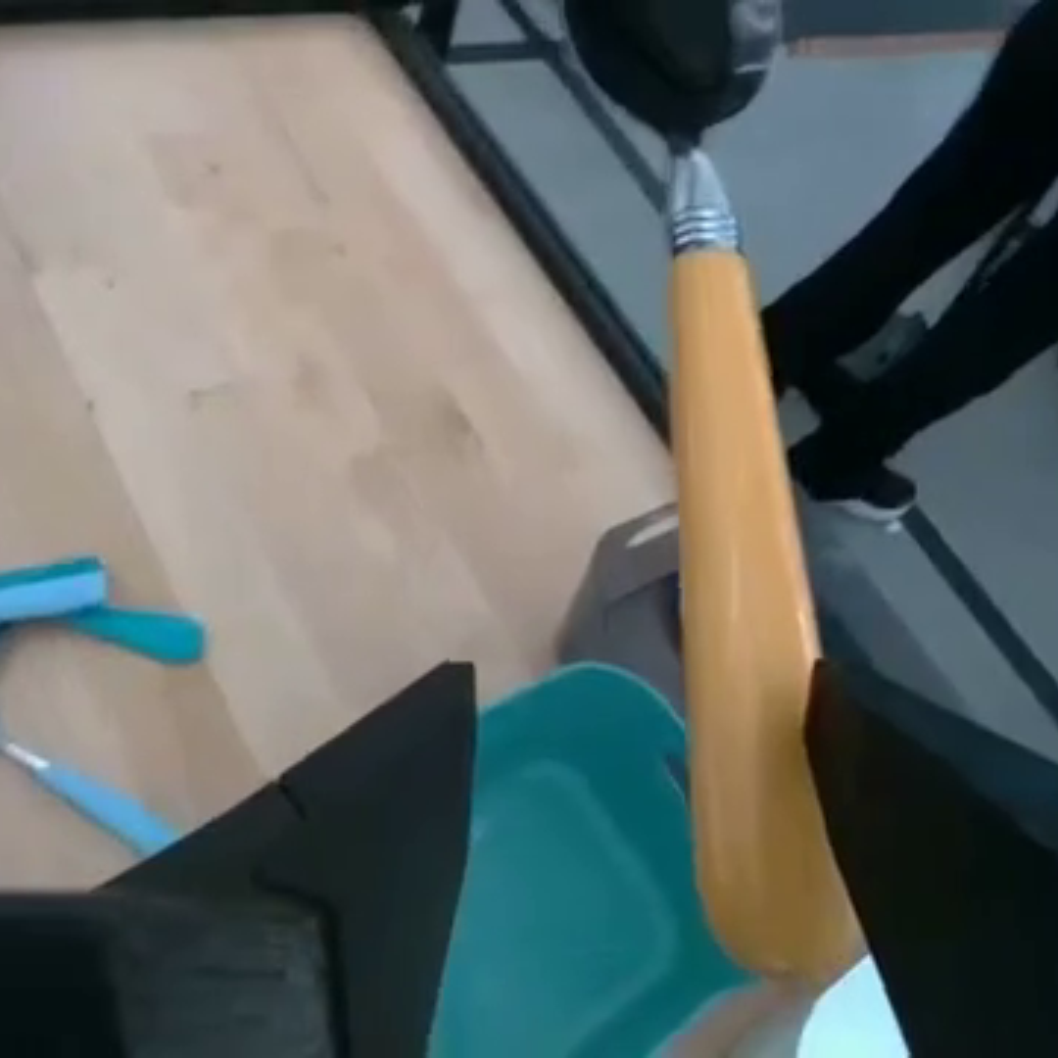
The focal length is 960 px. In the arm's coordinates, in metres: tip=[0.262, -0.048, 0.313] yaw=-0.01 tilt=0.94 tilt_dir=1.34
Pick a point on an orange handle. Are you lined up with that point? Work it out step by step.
Orange handle: at (736, 530)
Where the gripper would land, going straight down: (338, 1000)
Error right in the image ≈ 0.011 m
Error up in the image ≈ 0.021 m
Image right, in the arm's axes = (cos(yaw), sin(yaw)) = (cos(-0.01), sin(-0.01)) = (1.000, -0.010)
Image up, in the arm's axes = (-sin(yaw), cos(yaw)) = (0.010, 1.000)
Move = error right · image right + error up · image up = 0.011 · (1.000, -0.010) + 0.021 · (0.010, 1.000) = (0.011, 0.021) m
New position = tip + move = (0.262, -0.048) + (0.011, 0.021) = (0.273, -0.027) m
Length of the move = √(0.011² + 0.021²) = 0.024 m
Lined up (within 0.02 m)? 0.024 ≥ 0.02, so no
